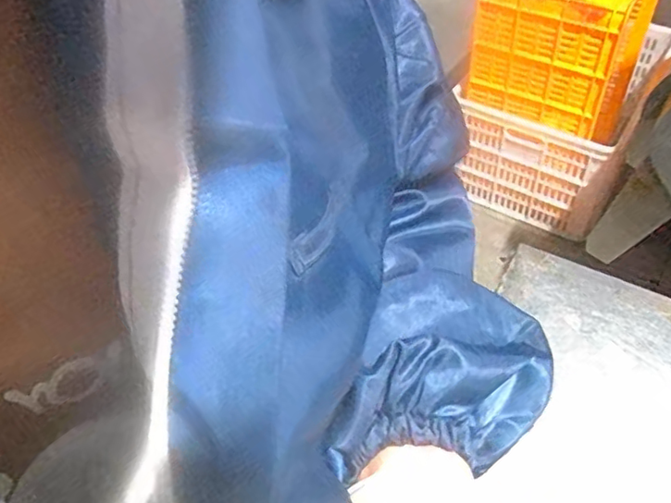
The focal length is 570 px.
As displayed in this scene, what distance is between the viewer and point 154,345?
0.407 ft

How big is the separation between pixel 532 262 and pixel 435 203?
0.173 meters

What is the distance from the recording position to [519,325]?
288mm

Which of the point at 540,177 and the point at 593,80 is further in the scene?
the point at 540,177

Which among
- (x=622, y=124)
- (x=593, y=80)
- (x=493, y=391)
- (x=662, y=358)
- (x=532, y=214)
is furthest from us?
(x=622, y=124)

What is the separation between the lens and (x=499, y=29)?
3.874 ft

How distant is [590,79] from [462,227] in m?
0.985

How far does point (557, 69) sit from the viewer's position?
1184mm

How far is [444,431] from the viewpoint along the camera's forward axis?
0.246 meters

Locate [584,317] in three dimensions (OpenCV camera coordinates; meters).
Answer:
(0.187, 0.050, 0.424)

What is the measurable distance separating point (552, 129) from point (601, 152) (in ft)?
0.383

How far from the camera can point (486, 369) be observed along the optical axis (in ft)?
0.841

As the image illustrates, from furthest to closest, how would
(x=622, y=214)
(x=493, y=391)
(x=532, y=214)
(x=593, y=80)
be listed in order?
(x=532, y=214) → (x=622, y=214) → (x=593, y=80) → (x=493, y=391)

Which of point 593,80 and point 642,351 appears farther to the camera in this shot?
point 593,80

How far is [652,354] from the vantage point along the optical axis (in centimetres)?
39.6

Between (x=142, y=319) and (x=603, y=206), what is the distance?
1.369 metres

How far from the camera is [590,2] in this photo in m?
1.096

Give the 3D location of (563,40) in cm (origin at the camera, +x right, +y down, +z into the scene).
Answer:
(46.8, -43.3, 113.2)

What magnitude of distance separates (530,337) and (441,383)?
0.064 metres

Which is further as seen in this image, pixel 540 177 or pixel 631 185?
pixel 540 177

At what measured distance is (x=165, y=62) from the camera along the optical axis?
12.1cm

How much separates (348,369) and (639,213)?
122.8cm

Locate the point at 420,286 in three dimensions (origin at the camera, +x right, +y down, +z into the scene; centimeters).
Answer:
(4.4, 1.7, 28.9)
